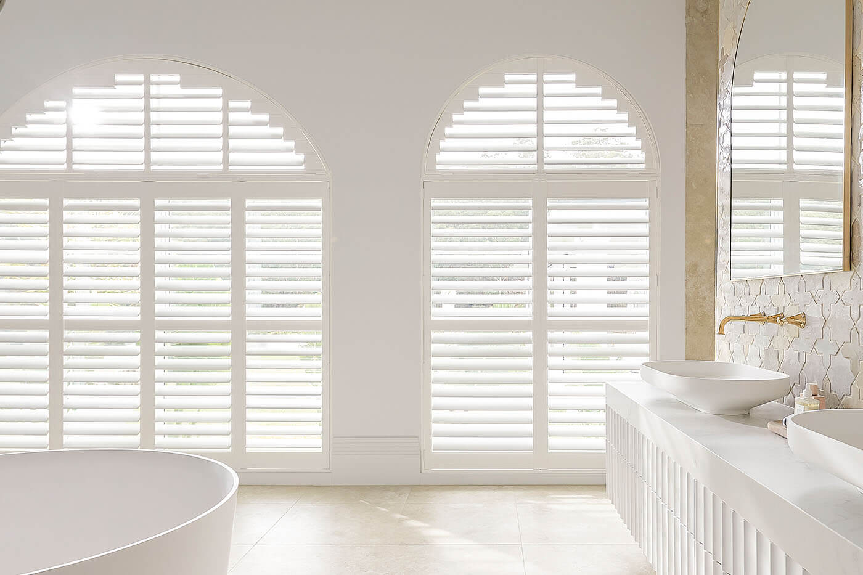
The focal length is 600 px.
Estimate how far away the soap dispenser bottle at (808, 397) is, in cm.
170.6
